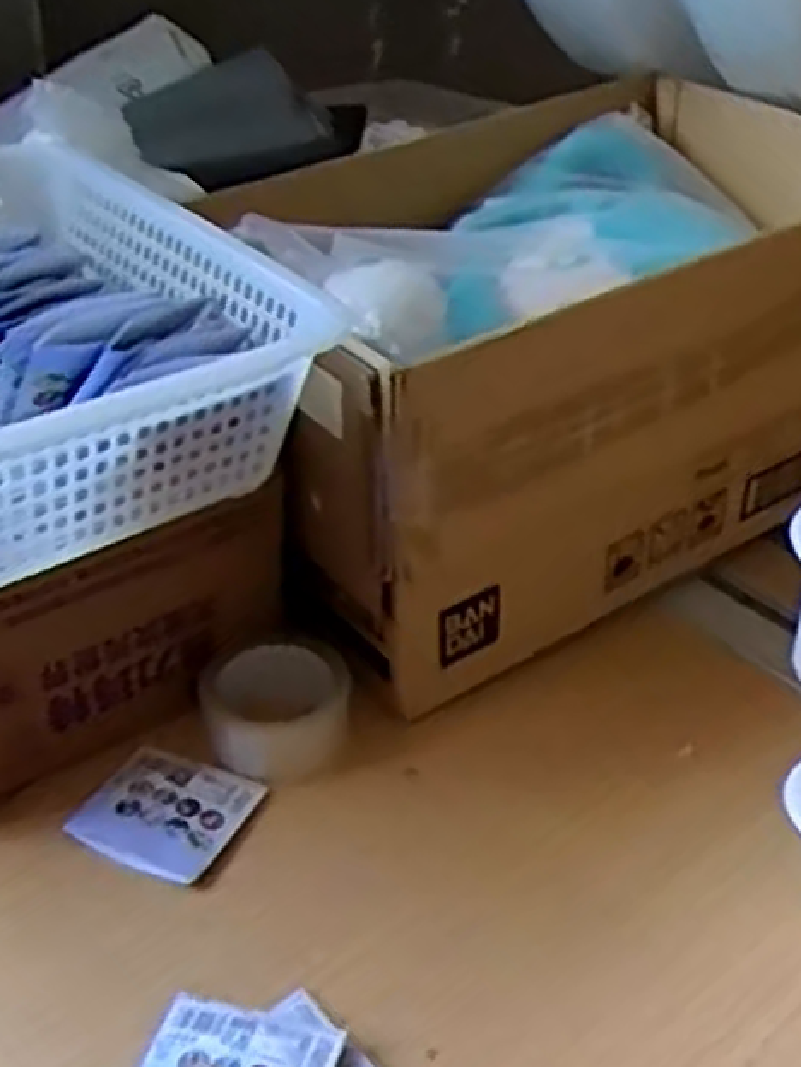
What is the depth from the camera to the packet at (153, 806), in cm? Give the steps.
Edge pixels: (63, 831), (267, 789)
Physical size across the line of sight ≈ 12.3 cm
Size in pixels = √((267 - 63)² + (831 - 789)²) = 208 px
Focal length ≈ 1200 px
Depth = focal length · physical size / size in pixels = 1200 · 12.3 / 208 = 71.0 cm
